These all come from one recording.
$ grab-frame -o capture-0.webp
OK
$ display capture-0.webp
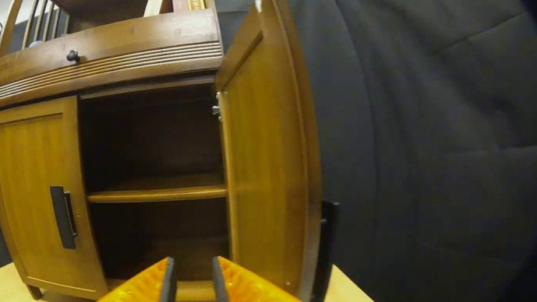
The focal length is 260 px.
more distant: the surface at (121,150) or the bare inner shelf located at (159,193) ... the surface at (121,150)
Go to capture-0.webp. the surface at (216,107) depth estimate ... 0.42 metres
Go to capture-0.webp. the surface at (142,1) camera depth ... 0.71 metres
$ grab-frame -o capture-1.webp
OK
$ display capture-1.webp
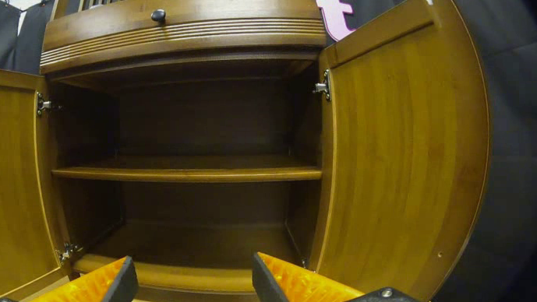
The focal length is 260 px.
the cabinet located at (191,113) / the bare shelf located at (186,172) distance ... 0.36 metres
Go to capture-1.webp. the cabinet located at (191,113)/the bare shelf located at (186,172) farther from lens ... the cabinet
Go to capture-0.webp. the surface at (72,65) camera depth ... 0.34 metres
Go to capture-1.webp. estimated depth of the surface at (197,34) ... 0.37 metres
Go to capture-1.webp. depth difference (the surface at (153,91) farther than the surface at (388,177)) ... 0.45 metres
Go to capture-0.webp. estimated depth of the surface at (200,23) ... 0.40 metres
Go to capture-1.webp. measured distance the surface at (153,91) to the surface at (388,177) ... 0.71 metres
